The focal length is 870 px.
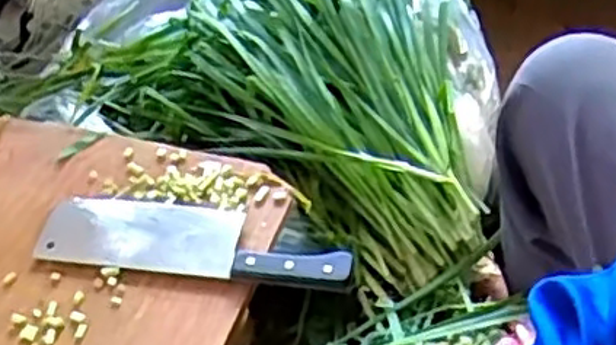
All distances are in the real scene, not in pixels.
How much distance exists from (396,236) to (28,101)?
521mm

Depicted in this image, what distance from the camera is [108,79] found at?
1.028 m

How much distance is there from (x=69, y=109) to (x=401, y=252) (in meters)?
0.445

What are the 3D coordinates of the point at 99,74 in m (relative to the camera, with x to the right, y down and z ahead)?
(-0.244, -0.115, 1.028)

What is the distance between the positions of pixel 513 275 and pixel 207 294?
29.0 cm

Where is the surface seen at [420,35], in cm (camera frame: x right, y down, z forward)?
(11.7, -14.2, 89.7)

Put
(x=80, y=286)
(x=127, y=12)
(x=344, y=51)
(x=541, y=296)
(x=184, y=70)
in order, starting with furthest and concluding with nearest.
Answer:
(x=127, y=12), (x=184, y=70), (x=344, y=51), (x=80, y=286), (x=541, y=296)

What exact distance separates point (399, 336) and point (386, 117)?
0.216m

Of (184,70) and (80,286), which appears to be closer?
(80,286)

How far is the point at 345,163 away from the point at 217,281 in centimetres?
17.3

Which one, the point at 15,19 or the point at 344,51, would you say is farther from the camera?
the point at 15,19

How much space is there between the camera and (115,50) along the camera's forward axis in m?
1.077

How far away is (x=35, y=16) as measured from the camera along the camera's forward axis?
120.6 centimetres

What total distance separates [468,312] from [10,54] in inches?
30.99

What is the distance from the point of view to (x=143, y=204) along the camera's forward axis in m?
0.764

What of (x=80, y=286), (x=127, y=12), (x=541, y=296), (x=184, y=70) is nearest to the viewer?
(x=541, y=296)

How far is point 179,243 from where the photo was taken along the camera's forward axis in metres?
0.731

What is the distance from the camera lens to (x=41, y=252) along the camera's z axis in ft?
2.442

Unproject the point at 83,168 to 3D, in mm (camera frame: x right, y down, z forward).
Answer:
(-206, -4, 806)

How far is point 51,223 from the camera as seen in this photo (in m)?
0.755

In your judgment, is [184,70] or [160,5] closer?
[184,70]

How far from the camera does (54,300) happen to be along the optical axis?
713 millimetres

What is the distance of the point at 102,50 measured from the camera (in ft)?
3.508
